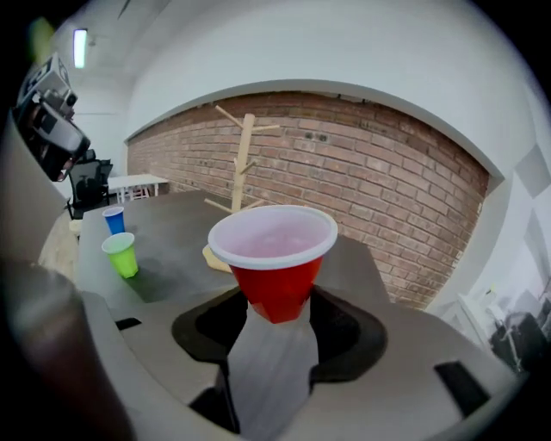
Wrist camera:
Does pixel 244,195 sit beyond the 40 cm mark from the camera? Write 1 for yes and 0 for no. 1
Based on this photo, what's the distance between the wooden mug tree seen at 240,156 and pixel 393,189? 67.3 cm
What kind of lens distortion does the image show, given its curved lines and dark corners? Wide-angle fisheye distortion
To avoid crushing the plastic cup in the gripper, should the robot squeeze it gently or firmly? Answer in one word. Gently
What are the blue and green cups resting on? A dark grey tabletop
What's the camera-distance offset of the wooden mug tree seen at 240,156 beyond pixel 265,303? 18.0 cm
